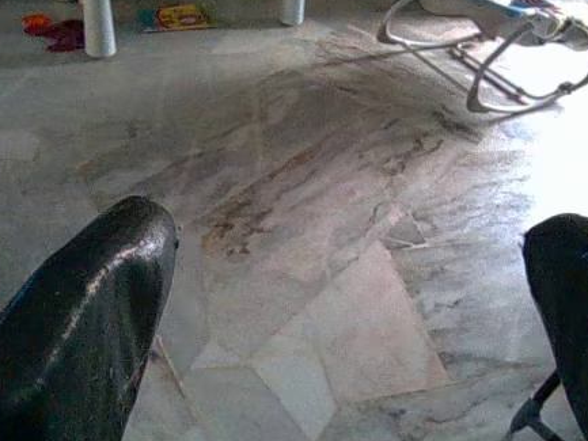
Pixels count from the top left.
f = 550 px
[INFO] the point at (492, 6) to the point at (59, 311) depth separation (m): 1.273
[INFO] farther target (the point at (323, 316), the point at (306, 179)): point at (306, 179)
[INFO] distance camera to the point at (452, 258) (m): 1.117
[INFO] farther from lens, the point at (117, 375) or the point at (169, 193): point at (169, 193)
